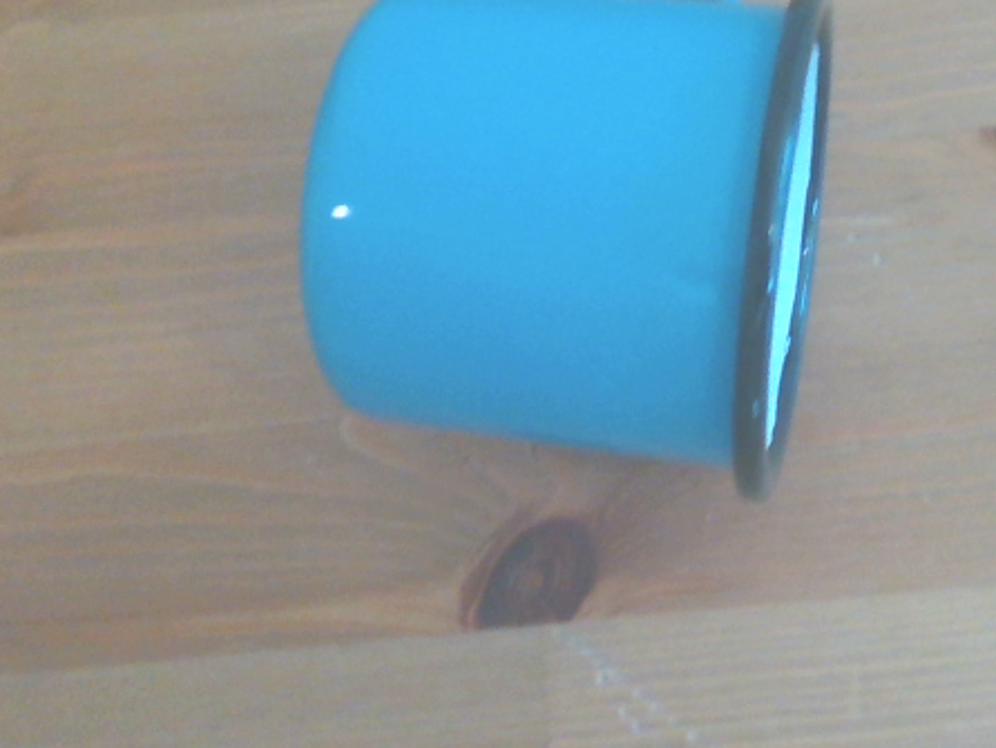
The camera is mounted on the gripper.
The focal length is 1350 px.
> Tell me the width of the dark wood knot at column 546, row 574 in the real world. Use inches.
0.9 in
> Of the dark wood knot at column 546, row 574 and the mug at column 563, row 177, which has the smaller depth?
The mug
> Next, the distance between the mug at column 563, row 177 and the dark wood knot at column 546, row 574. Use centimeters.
10.8 cm
